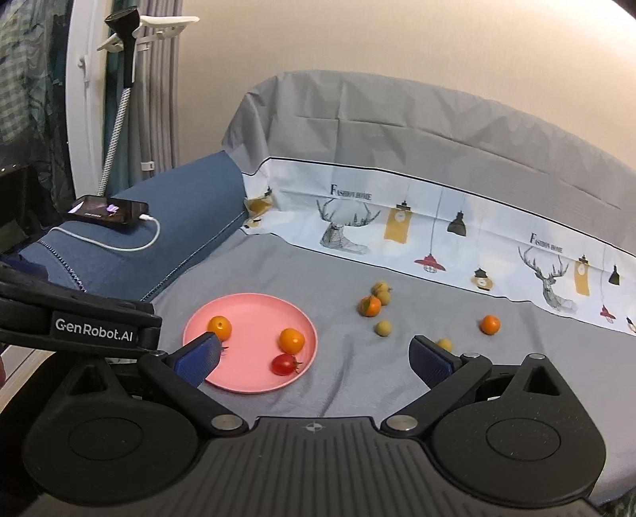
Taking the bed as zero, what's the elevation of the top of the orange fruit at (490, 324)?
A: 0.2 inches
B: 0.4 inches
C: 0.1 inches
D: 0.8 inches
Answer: D: 0.8 inches
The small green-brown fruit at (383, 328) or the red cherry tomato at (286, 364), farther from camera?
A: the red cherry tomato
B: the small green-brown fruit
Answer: B: the small green-brown fruit
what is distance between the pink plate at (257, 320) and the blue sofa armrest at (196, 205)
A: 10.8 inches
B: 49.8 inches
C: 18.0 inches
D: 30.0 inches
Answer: A: 10.8 inches
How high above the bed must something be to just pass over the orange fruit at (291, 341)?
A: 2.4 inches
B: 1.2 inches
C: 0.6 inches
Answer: B: 1.2 inches
